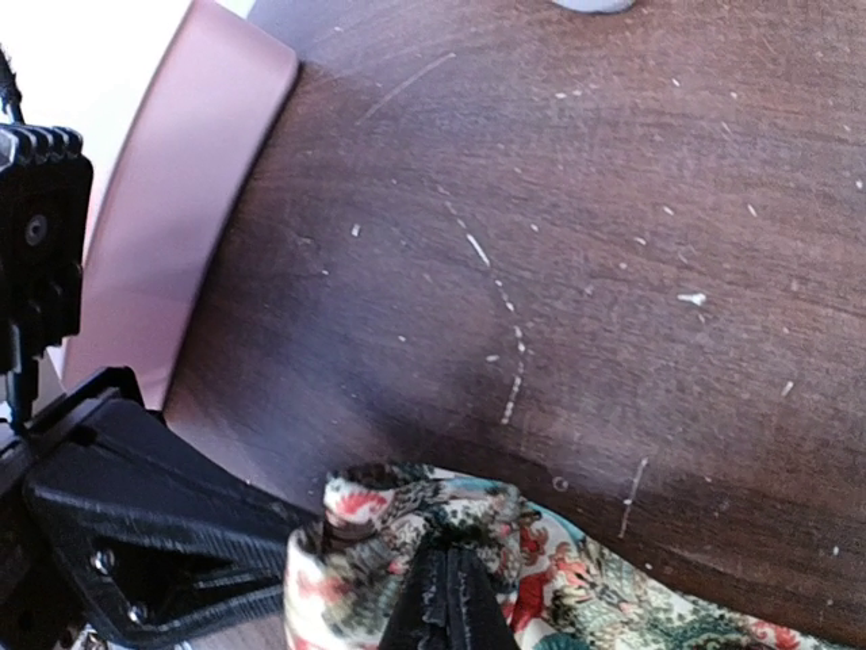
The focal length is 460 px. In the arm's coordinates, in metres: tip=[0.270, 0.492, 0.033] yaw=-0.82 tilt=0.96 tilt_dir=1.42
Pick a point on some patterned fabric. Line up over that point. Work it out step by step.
Patterned fabric: pixel (570, 596)
Going straight down, the gripper lands at: (446, 569)
Gap right in the image ≈ 0.024 m
Gap up in the image ≈ -0.006 m
Image right, in the arm's axes = (cos(yaw), sin(yaw)) = (cos(-0.82), sin(-0.82)) = (0.682, -0.731)
Image up, in the arm's axes = (-sin(yaw), cos(yaw)) = (0.731, 0.682)
Move = gap right × image right + gap up × image up = 0.024 × (0.682, -0.731) + (-0.006) × (0.731, 0.682) = (0.012, -0.022) m
New position = tip + move = (0.270, 0.492) + (0.012, -0.022) = (0.282, 0.470) m
Length of the move = √(0.012² + (-0.022)²) = 0.025 m
Lined up to begin with (within 0.02 m)? 0.025 ≥ 0.02, so no
